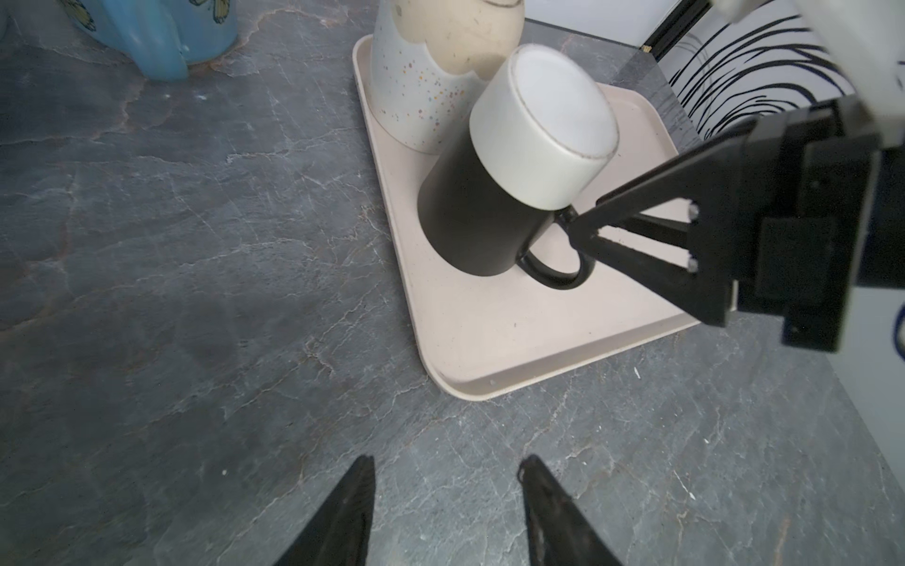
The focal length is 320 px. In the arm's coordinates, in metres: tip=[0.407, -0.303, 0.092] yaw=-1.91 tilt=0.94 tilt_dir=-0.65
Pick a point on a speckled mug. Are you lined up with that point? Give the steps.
Speckled mug: at (421, 98)
Spot straight below the gripper: (382, 456)
Gap right in the image ≈ -0.001 m
Gap up in the image ≈ 0.196 m
Image right, in the arm's axes = (cos(yaw), sin(yaw)) = (cos(-1.91), sin(-1.91)) = (-0.333, -0.943)
Image up, in the arm's axes = (-sin(yaw), cos(yaw)) = (0.943, -0.333)
Move = gap right * image right + gap up * image up = -0.001 * (-0.333, -0.943) + 0.196 * (0.943, -0.333) = (0.185, -0.064) m
Goal = tip + move = (0.407, -0.303) + (0.185, -0.064) = (0.592, -0.367) m
Distance to move = sqrt(0.185^2 + (-0.064)^2) = 0.196 m
Lined up (within 0.02 m)? 0.196 >= 0.02, so no
